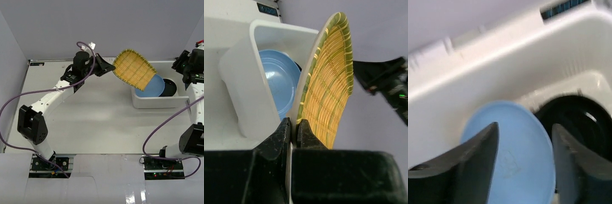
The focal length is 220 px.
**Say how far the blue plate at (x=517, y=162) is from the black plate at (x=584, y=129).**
About 11.6 cm

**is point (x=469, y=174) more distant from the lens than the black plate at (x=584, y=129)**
No

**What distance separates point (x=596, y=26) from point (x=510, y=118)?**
About 18.0 cm

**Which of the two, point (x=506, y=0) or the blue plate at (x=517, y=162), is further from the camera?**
Point (x=506, y=0)

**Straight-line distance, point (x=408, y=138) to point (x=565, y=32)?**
About 26.9 cm

